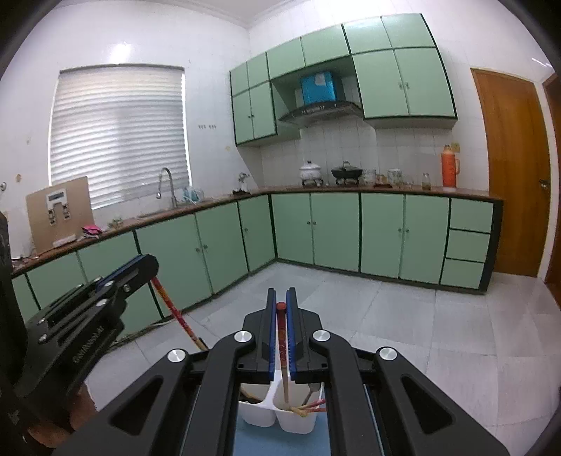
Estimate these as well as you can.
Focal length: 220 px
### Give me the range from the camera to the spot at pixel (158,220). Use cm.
Around 128.8 cm.

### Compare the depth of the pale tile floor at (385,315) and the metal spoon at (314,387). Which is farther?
The pale tile floor, it's more distant.

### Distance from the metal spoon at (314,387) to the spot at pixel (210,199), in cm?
My estimate is 201.6 cm.

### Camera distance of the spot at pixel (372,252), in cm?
Approximately 166.8 cm.

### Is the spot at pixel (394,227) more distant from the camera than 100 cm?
yes

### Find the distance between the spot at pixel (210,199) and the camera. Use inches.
The spot at pixel (210,199) sits about 80.2 in away.

